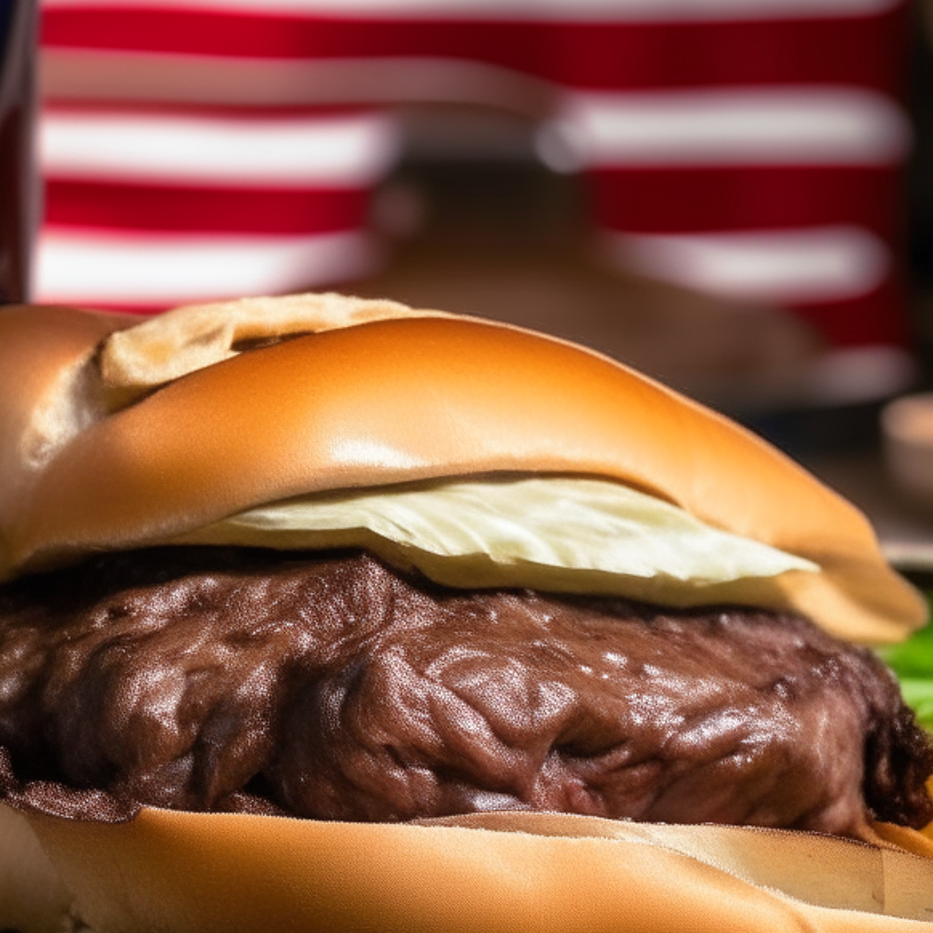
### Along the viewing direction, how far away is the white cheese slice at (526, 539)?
about 46 cm

